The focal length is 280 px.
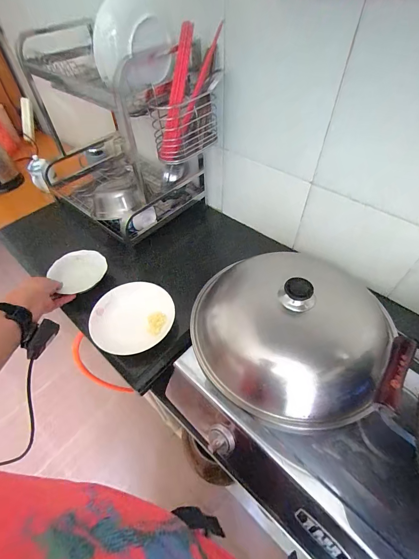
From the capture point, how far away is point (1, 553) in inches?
6.76

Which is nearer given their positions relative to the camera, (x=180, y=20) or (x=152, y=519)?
(x=152, y=519)

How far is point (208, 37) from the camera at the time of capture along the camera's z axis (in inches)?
21.15

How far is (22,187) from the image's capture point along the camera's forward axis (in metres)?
1.060

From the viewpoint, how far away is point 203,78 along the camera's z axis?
0.519 m

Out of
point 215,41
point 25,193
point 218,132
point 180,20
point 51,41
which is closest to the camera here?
point 180,20

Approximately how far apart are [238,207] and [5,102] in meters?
1.300

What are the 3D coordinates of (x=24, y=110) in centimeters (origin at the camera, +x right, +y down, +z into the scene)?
(-85.1, -78.1, 127.7)

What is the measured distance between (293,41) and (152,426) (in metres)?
1.346

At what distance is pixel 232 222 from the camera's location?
84.8 centimetres

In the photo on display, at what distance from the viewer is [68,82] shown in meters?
0.708

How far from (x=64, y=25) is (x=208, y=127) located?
1.272ft

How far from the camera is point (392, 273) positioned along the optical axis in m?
0.689

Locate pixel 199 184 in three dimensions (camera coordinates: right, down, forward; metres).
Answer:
(-0.028, -0.273, 0.794)

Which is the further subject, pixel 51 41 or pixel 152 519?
pixel 51 41

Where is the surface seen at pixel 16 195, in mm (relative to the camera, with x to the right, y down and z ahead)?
(-761, -332, 1095)

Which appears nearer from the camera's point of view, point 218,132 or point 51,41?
point 218,132

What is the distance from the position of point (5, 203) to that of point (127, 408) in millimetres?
993

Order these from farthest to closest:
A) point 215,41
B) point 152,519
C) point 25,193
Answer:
point 25,193, point 215,41, point 152,519

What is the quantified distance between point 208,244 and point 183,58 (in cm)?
43.9

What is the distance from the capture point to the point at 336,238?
692mm

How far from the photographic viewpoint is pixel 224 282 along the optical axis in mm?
637

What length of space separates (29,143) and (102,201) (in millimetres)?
955
